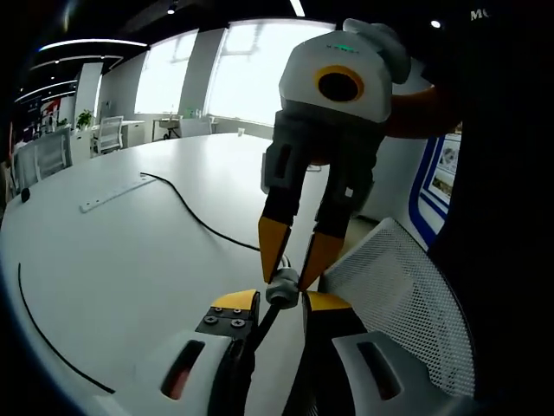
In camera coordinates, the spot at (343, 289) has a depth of 26.7 cm.
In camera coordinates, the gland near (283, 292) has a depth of 11.2 cm.
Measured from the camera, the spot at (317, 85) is 8.7 cm away.
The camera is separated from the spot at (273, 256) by 12.7 cm.
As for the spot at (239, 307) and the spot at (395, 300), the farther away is the spot at (395, 300).
